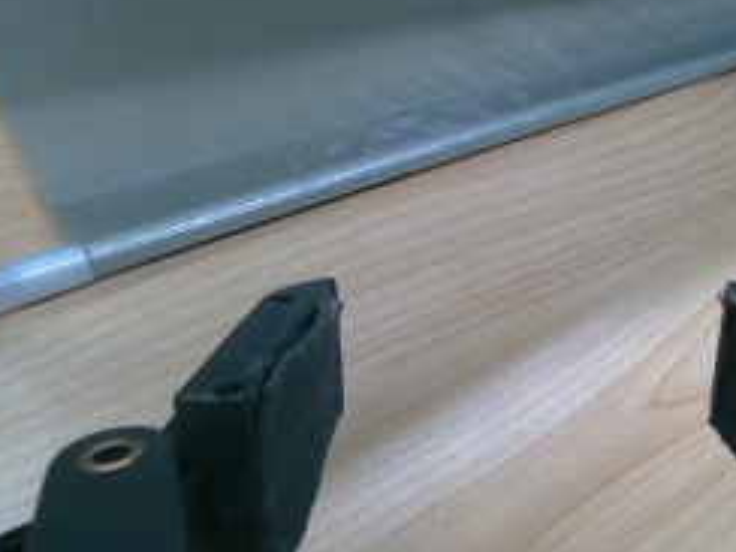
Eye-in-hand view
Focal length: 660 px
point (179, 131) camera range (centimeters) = 23.4
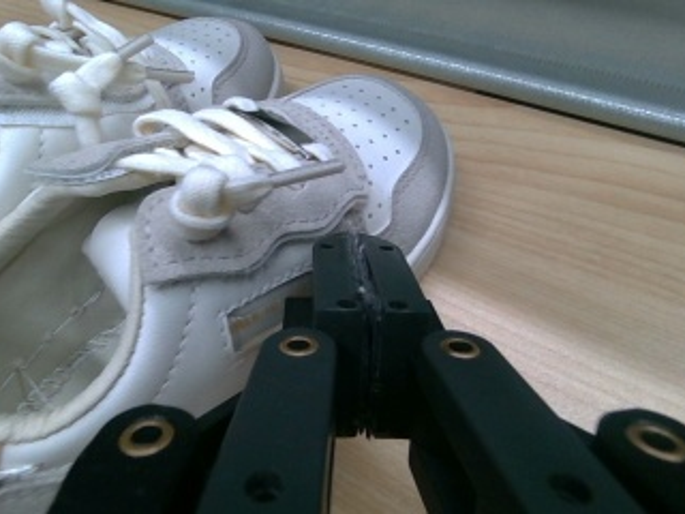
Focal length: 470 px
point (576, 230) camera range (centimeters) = 15.4
